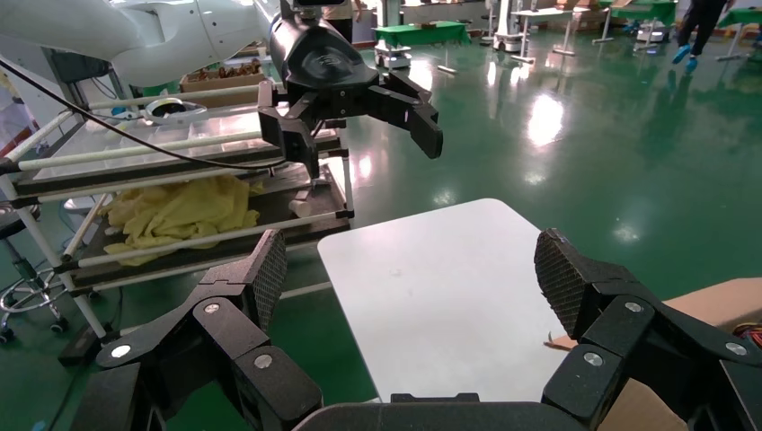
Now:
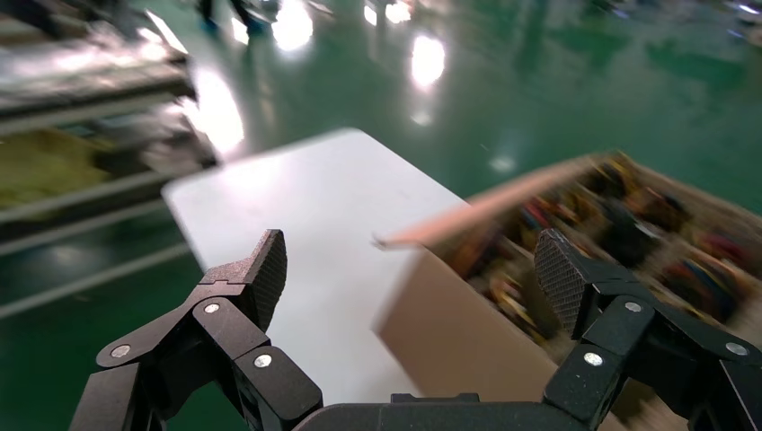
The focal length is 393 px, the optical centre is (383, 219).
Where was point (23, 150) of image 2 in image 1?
[206, 192]
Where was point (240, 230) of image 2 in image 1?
[383, 288]
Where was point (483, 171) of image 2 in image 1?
[607, 241]
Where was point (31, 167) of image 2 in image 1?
[208, 206]
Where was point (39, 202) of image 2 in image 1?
[208, 236]
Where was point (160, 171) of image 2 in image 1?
[303, 216]
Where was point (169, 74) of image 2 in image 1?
[327, 136]
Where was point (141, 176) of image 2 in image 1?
[289, 220]
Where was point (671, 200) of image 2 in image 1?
out of view
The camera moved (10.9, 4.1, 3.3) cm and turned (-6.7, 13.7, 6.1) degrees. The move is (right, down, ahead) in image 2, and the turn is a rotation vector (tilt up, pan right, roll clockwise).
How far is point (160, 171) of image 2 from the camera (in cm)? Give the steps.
Same point in image 1: (303, 216)
Lens distortion: small
Without the rotation = (303, 216) rotated by (6.7, -13.7, -6.1) degrees = (195, 182)
Parallax in x = 195 − 160 = 35 px
Pixels from centre = 195 − 383 = -188 px
Depth = (focal length × move right − pixels from centre × move ahead) / parallax = (393 × 10.9 − (-188) × 3.3) / 35 = (4283.7 − (-620.4)) / 35 = 4904.1 / 35 = 140.1 cm
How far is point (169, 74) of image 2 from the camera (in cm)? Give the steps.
Same point in image 1: (327, 136)
Lens distortion: small
Without the rotation = (327, 136) rotated by (6.7, -13.7, -6.1) degrees = (210, 91)
Parallax in x = 210 − 169 = 41 px
Pixels from centre = 210 − 383 = -173 px
Depth = (focal length × move right − pixels from centre × move ahead) / parallax = (393 × 10.9 − (-173) × 3.3) / 41 = (4283.7 − (-570.9)) / 41 = 4854.6 / 41 = 118.4 cm
